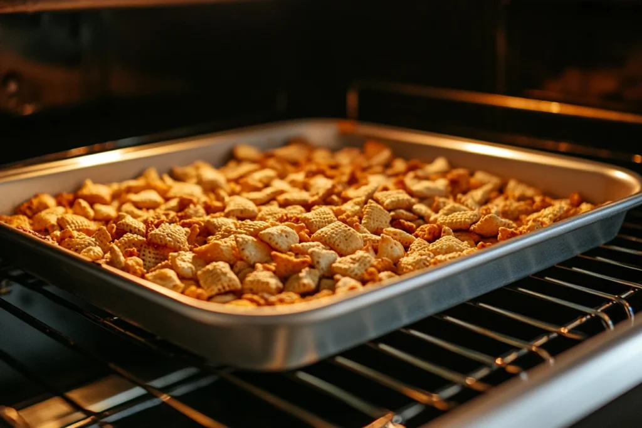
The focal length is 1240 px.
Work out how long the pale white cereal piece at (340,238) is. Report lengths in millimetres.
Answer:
It comes to about 23 mm.
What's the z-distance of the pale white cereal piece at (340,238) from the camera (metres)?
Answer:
0.584 m, roughly.
